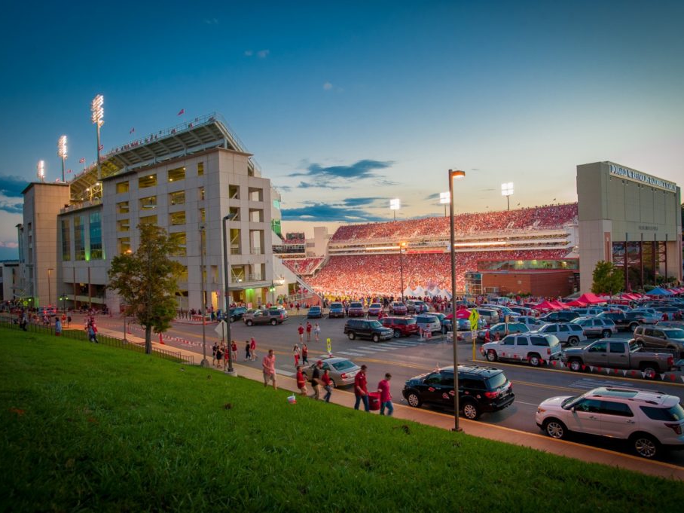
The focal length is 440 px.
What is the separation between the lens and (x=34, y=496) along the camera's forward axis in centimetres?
530

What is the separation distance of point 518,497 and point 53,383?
12.2 m

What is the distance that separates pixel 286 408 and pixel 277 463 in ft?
16.3

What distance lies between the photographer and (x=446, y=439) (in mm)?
10490

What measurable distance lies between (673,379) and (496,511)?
17.2 meters

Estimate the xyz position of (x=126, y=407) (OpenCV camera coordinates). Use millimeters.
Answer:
(-5175, 3621, 10855)

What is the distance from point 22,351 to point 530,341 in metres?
23.6

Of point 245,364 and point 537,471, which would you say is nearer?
point 537,471

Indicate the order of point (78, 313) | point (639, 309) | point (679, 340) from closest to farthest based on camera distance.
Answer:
point (679, 340) → point (639, 309) → point (78, 313)

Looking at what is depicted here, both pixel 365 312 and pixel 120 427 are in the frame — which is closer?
pixel 120 427

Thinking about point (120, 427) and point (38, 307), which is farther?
point (38, 307)

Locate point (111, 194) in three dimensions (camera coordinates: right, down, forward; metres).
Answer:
(-34.69, -9.28, 68.11)

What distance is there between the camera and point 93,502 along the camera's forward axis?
5592mm

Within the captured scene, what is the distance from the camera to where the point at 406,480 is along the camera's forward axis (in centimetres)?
753

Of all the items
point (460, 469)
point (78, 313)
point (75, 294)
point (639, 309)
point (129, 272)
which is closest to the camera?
point (460, 469)

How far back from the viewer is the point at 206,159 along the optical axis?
55041mm

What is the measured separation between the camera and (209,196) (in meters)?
54.7

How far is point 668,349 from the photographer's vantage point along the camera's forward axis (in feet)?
71.6

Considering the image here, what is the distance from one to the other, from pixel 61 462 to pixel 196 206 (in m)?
52.6

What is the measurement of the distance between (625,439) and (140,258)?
2743cm

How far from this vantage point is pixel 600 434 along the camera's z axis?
1184 cm

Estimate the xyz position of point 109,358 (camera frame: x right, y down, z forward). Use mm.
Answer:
(-10085, 4457, 19670)

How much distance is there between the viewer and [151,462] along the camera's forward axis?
7.01m
